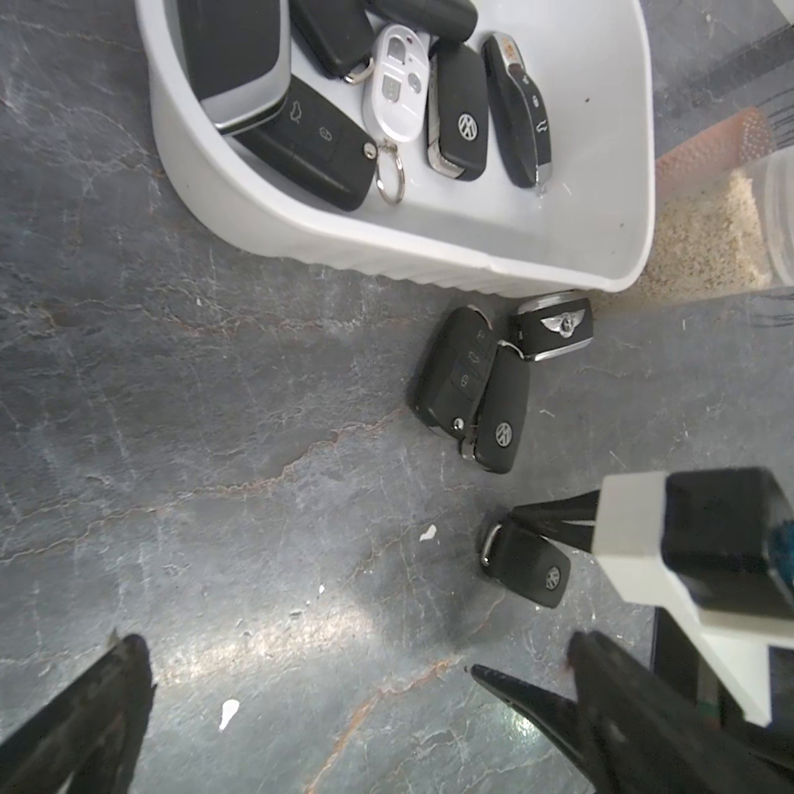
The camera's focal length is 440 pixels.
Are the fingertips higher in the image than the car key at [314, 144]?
No.
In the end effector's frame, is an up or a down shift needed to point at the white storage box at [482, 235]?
Go up.
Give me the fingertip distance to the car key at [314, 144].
I'd put it at 17.2cm.
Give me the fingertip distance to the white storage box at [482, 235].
I'd put it at 22.4cm.
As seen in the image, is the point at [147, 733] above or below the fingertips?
In the image, the point at [147, 733] is below the fingertips.
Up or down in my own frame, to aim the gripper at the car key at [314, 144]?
Move up.
